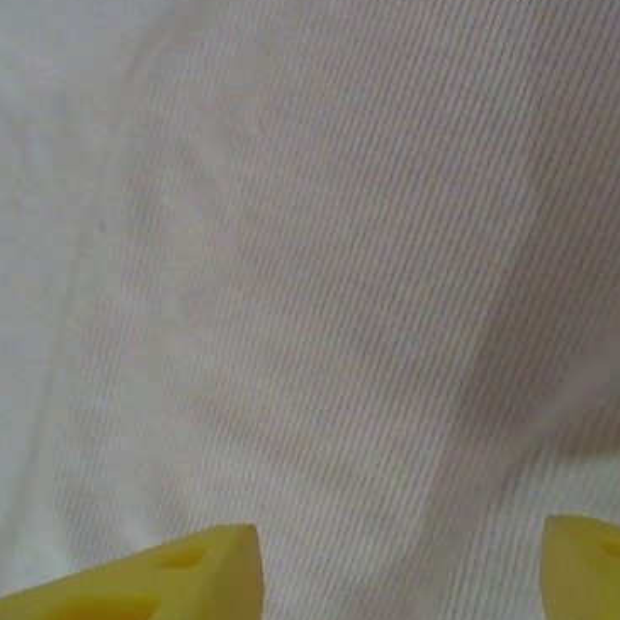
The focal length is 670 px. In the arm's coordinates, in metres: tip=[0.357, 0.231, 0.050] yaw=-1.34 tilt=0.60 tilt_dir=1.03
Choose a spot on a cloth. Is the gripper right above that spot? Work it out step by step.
Cloth: at (389, 231)
Spot straight below the gripper: (476, 487)
Error right in the image ≈ -0.015 m
Error up in the image ≈ 0.048 m
Image right, in the arm's axes = (cos(yaw), sin(yaw)) = (cos(-1.34), sin(-1.34)) = (0.229, -0.973)
Image up, in the arm's axes = (-sin(yaw), cos(yaw)) = (0.973, 0.229)
Move = error right * image right + error up * image up = -0.015 * (0.229, -0.973) + 0.048 * (0.973, 0.229) = (0.043, 0.026) m
New position = tip + move = (0.357, 0.231) + (0.043, 0.026) = (0.400, 0.257) m
Length of the move = sqrt(0.043^2 + 0.026^2) = 0.050 m
Lined up (within 0.02 m)? 0.050 >= 0.02, so no
